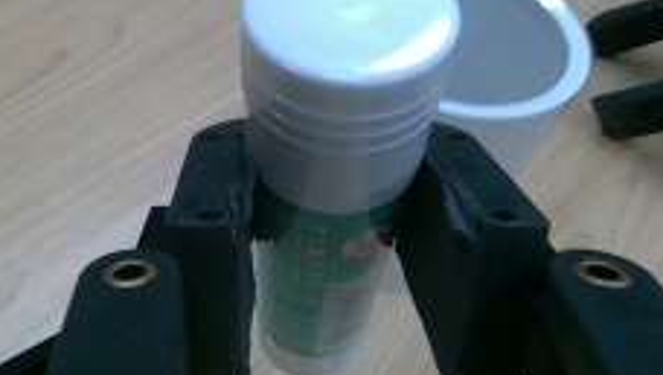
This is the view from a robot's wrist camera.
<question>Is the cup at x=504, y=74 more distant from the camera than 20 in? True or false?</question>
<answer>false</answer>
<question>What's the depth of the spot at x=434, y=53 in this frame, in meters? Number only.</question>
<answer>0.074</answer>
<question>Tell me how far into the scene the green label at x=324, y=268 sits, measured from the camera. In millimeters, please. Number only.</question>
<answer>102</answer>
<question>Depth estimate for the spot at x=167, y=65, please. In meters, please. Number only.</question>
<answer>0.294</answer>
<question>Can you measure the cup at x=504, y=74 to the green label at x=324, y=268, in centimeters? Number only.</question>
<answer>15.3</answer>
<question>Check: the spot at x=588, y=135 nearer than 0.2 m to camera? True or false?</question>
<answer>false</answer>
